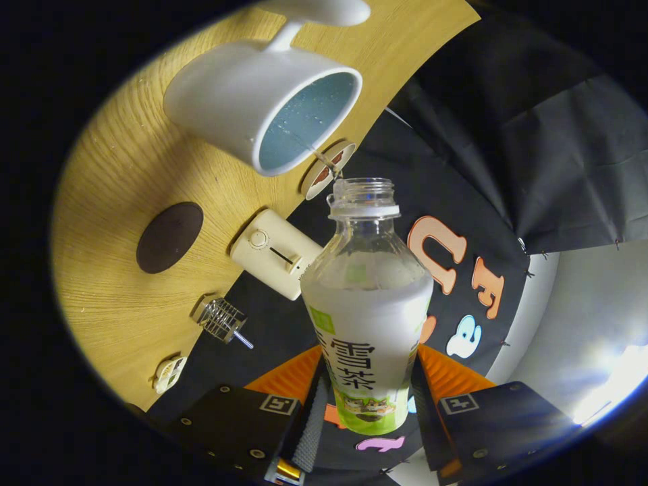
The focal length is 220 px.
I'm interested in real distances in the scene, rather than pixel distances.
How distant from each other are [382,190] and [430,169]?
0.889 meters

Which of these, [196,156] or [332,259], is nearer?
[332,259]

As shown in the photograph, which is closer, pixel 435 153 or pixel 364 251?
pixel 364 251

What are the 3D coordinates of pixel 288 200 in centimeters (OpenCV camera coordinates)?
(-7.9, -10.3, 46.6)

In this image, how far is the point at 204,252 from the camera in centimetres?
27.9

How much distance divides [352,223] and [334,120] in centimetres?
7.7

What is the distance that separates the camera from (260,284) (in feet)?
1.874

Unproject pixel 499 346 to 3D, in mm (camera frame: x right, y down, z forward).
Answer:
(904, 648, 775)

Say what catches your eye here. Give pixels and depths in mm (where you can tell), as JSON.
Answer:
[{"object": "dark round coaster", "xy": [169, 237]}, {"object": "uncapped juice bottle", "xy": [366, 317], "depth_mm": 75}, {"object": "white cup", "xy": [258, 102]}, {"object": "counter", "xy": [116, 283]}, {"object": "desk", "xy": [116, 176]}]

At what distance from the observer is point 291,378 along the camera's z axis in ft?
0.311

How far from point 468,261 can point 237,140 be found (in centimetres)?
95.2

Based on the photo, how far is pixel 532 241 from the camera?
35.61 inches

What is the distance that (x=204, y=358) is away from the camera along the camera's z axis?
0.490m

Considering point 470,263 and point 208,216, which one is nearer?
point 208,216

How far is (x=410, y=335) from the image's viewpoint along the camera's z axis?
0.082m

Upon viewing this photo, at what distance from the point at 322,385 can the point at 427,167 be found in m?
0.937

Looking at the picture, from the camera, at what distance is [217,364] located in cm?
49.4

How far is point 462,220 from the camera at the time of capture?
804 millimetres
